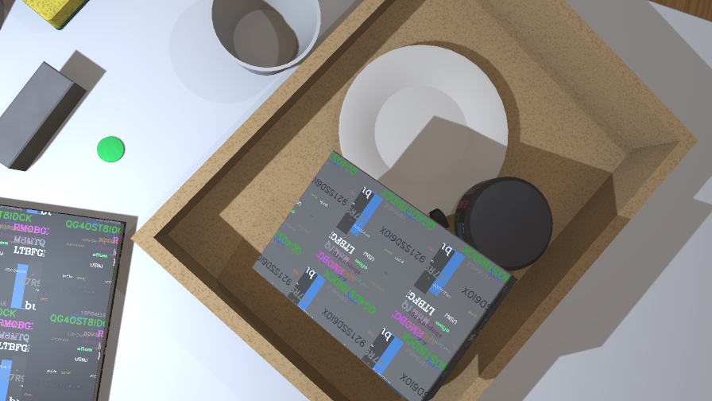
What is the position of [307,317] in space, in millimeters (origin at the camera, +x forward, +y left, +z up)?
(565, 46, -108)

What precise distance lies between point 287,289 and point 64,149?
0.251 metres

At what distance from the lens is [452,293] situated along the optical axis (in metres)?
0.414

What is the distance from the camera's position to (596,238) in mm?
534

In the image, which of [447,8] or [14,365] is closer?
[14,365]

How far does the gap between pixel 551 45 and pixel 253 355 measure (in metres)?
0.405

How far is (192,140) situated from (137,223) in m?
0.089

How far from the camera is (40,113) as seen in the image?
50.1cm

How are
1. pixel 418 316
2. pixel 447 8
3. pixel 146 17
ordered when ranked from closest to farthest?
pixel 418 316
pixel 146 17
pixel 447 8

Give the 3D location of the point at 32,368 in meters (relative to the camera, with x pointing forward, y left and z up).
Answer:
(0.512, 0.273, -0.142)

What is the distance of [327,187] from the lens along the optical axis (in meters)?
0.458

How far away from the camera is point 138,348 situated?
54.5 cm

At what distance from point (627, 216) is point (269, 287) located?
0.328m

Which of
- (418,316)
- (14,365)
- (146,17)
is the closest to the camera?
(418,316)

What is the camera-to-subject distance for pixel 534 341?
0.602 metres

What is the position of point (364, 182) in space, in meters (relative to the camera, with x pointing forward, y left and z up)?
(0.449, -0.006, 0.013)

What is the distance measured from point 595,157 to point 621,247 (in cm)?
9.6

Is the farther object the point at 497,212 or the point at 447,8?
the point at 447,8

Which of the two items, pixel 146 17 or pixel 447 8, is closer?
pixel 146 17

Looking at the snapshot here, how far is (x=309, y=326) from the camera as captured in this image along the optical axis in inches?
22.27

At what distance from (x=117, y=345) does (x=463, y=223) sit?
328mm

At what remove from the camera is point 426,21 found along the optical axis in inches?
23.19

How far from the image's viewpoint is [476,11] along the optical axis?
597mm
